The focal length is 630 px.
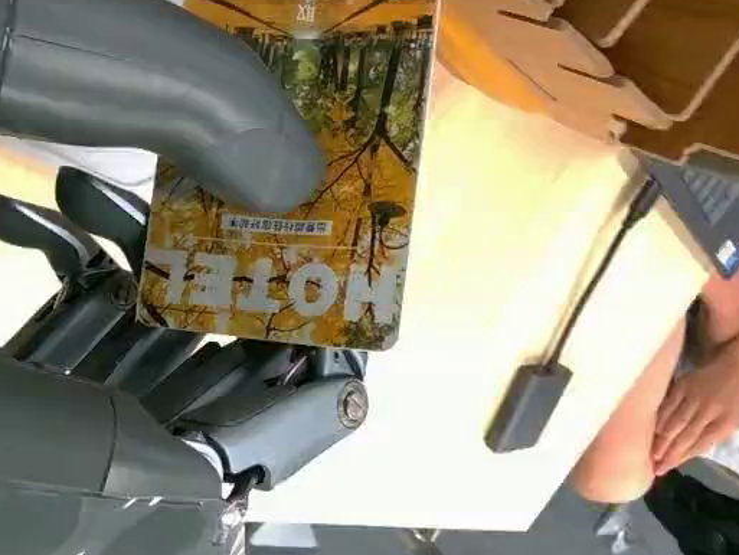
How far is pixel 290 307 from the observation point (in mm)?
120

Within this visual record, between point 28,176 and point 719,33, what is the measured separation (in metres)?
0.217

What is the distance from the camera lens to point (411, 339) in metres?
0.366

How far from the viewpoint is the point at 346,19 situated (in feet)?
0.382

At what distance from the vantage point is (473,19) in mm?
202

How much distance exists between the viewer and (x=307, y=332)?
11.9 centimetres

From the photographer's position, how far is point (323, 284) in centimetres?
11.9

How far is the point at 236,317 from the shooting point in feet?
0.397

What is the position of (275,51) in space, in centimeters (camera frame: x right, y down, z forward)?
(-1.8, -4.4, 11.8)

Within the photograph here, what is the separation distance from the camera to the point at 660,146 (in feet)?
0.719

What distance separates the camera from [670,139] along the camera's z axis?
21.8 centimetres

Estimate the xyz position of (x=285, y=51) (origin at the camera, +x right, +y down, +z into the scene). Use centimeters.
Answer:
(-1.6, -4.4, 11.8)

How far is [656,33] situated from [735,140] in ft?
0.139

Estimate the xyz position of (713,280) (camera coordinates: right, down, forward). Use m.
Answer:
(0.322, 0.002, 0.617)
